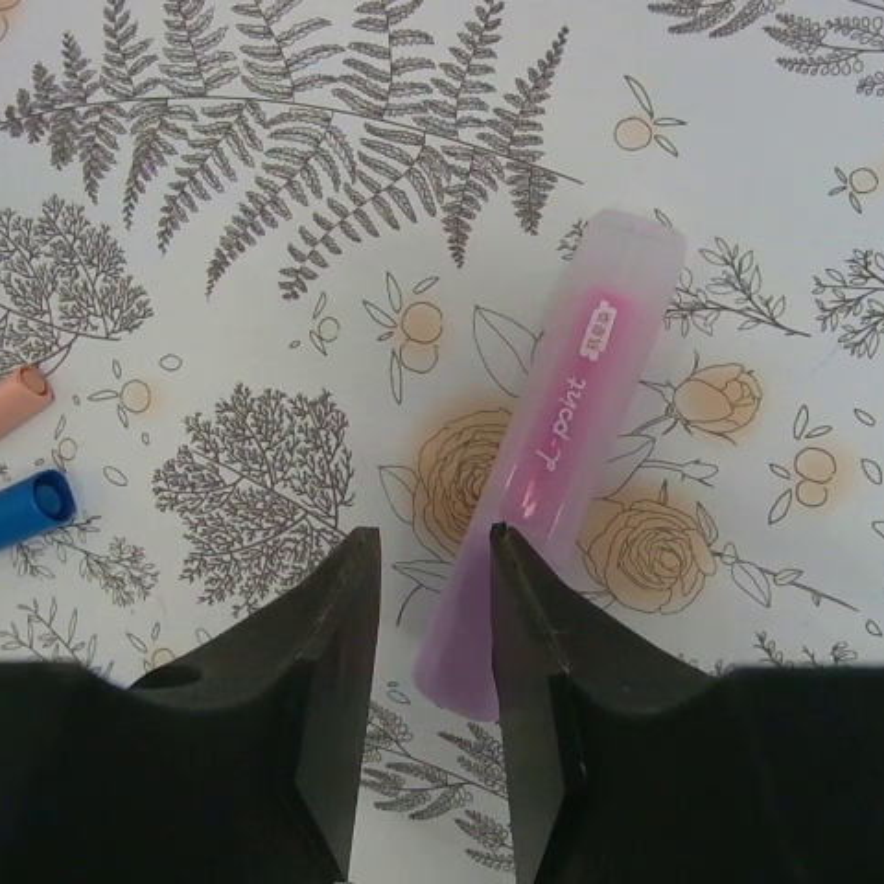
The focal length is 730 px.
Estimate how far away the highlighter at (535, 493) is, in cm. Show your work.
True size ≈ 12.3 cm
Endpoints: (451, 709), (644, 219)
Size in pixels = sqrt((644 - 451)^2 + (709 - 219)^2) = 527 px
Depth = focal length * true size / size in pixels = 730 * 12.3 / 527 = 17.0 cm
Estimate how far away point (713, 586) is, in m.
0.167
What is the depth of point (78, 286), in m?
0.198
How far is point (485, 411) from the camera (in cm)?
17.7
